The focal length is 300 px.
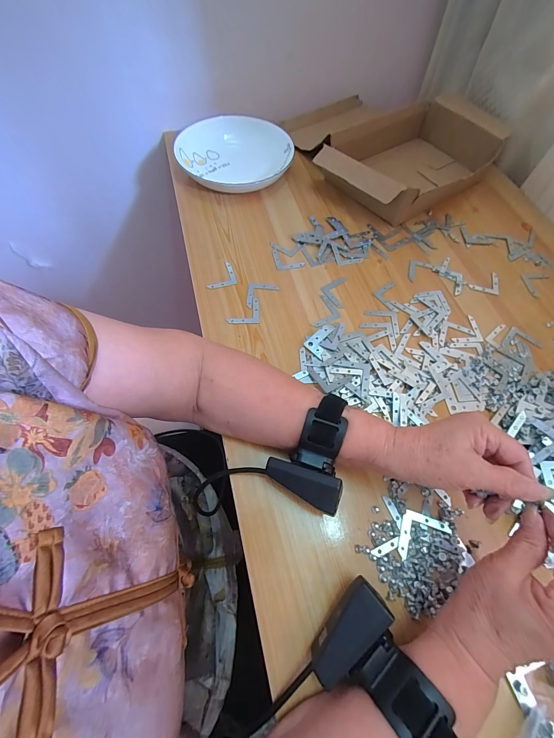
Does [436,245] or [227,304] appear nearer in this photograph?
[227,304]

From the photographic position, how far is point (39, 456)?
0.519ft

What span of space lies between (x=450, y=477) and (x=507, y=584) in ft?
0.231

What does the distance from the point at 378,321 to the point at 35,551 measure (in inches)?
15.46

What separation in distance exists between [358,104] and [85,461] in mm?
993

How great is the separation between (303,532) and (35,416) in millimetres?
237

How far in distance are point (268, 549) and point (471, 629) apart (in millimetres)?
159

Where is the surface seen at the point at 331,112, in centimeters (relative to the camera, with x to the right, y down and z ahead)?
(13.0, -61.0, 71.2)

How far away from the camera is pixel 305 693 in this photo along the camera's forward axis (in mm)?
232

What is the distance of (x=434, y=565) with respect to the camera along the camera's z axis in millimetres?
273

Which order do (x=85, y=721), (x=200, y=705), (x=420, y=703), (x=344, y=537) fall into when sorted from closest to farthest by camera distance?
(x=85, y=721) → (x=420, y=703) → (x=344, y=537) → (x=200, y=705)

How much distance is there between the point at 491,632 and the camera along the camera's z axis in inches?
7.62

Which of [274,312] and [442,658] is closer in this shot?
[442,658]

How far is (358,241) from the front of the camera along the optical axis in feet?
1.560

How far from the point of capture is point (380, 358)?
369 mm

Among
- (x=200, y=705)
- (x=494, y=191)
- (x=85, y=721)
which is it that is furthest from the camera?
(x=494, y=191)

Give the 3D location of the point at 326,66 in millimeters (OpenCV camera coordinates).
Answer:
(95, -581, 573)

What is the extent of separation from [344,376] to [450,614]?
22.2 centimetres

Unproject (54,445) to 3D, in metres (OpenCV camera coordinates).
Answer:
(-0.122, 0.042, 0.164)

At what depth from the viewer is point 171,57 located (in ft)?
1.567

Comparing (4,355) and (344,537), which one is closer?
(4,355)

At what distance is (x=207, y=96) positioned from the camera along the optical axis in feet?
1.826

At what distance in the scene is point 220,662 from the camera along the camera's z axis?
37.1 centimetres
